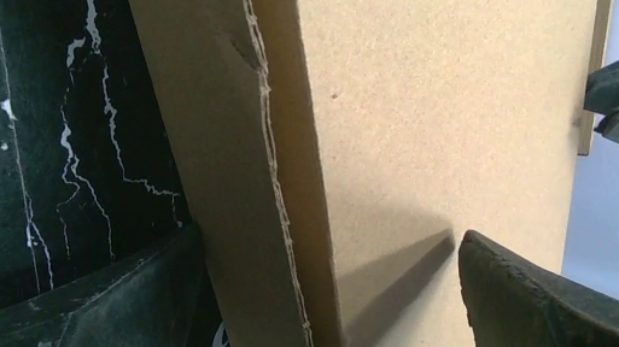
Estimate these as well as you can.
Prompt: my fingertips and the cardboard @ column 368, row 56: how far apart?
Response: 6.7 cm

